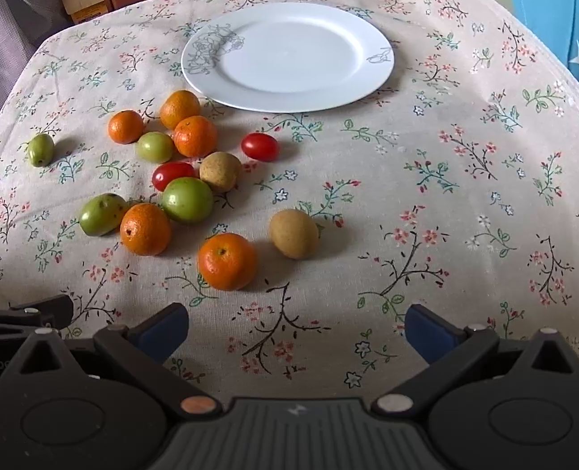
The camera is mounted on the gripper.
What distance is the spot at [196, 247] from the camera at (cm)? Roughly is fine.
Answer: Approx. 21 centimeters.
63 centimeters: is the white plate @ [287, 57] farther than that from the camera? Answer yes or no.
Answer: No.
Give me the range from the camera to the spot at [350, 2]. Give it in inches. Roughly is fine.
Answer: Approx. 14 inches.
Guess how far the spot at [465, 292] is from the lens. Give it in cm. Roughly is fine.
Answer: Approx. 19 centimeters.
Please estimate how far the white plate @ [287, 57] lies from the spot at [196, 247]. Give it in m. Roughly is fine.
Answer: Approx. 0.21 meters.
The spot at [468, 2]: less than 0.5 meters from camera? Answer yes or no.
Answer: Yes.
